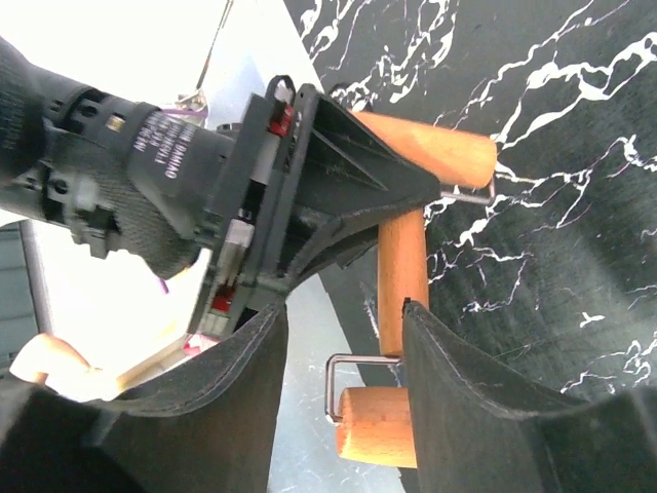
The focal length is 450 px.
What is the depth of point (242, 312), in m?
0.16
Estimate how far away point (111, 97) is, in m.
0.17
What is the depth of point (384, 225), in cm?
22.1
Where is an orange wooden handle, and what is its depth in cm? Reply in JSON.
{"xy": [375, 430], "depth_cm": 16.5}
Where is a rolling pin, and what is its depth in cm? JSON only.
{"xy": [456, 154], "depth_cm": 24.2}
